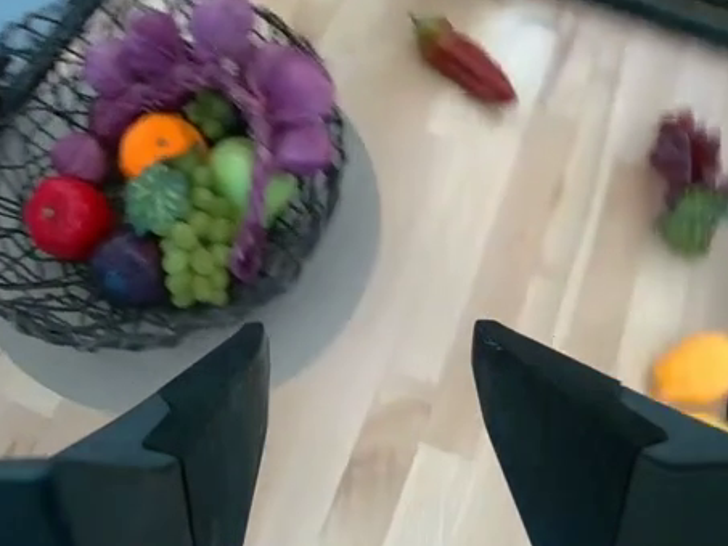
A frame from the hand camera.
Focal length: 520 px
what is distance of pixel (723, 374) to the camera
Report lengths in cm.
44.3 centimeters
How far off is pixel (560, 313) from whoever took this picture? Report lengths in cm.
48.8 centimeters
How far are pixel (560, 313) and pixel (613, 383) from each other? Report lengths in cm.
43.4 centimeters
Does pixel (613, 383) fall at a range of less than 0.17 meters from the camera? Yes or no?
yes
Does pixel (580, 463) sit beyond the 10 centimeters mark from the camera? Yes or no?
no
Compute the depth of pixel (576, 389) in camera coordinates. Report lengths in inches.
3.0 inches
